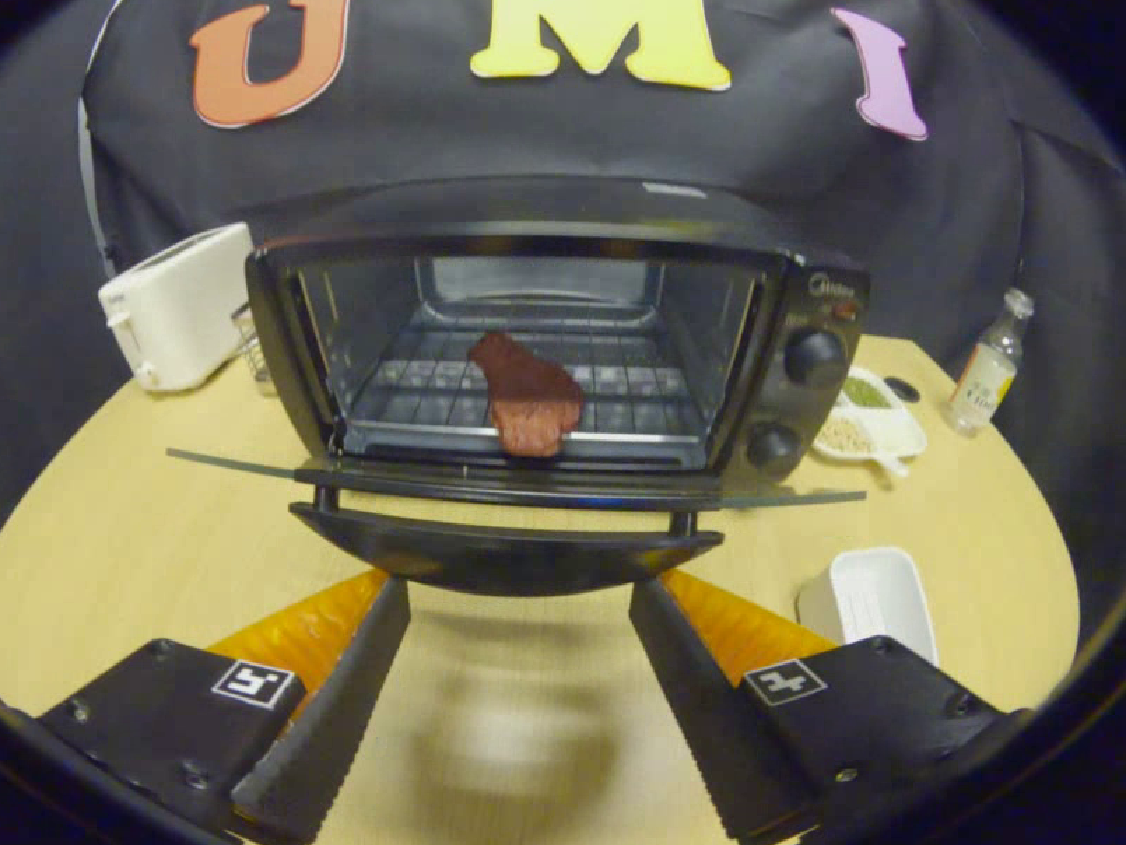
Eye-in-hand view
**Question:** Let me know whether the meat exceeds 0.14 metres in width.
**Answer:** nope

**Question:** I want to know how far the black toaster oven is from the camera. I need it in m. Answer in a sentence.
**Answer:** From where the picture was taken, the black toaster oven is about 0.433 metres away.

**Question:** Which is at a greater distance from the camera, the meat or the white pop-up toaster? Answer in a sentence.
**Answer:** Between the meat and the white pop-up toaster, the one lying at greater depth is the white pop-up toaster.

